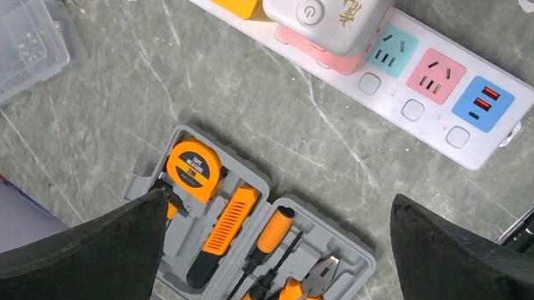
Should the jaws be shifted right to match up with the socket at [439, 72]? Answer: Yes.
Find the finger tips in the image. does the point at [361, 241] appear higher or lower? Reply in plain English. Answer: In the image, the point at [361, 241] appears lower than the finger tips.
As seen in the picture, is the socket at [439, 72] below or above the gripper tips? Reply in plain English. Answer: In the picture, the socket at [439, 72] is above the gripper tips.
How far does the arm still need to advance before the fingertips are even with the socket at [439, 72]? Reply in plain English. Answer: Moving straight along its axis, the tool tip reaches the level of the socket at [439, 72] after 0.157 m.
